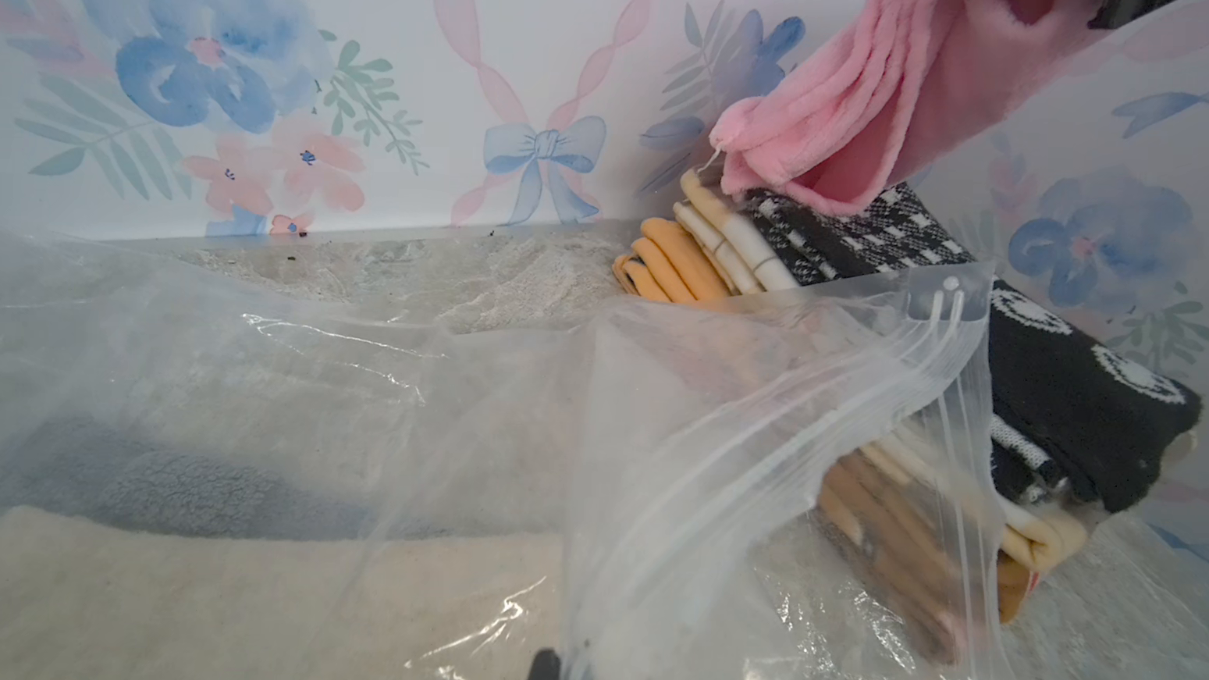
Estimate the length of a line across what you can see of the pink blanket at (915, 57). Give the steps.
Real size ≈ 12.1 cm
Endpoints: (867, 1), (979, 130)
Size in the image = √((979 − 867)² + (130 − 1)²) = 171 px
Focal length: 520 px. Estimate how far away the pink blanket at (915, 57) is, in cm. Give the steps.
Depth = focal length × real size ÷ size in the image = 520 × 12.1 ÷ 171 = 36.8 cm
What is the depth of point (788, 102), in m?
0.430
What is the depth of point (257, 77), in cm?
42.5
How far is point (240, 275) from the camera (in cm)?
44.7
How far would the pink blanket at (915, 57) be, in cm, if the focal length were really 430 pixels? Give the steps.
Depth = focal length × real size ÷ size in the image = 430 × 12.1 ÷ 171 = 30.4 cm
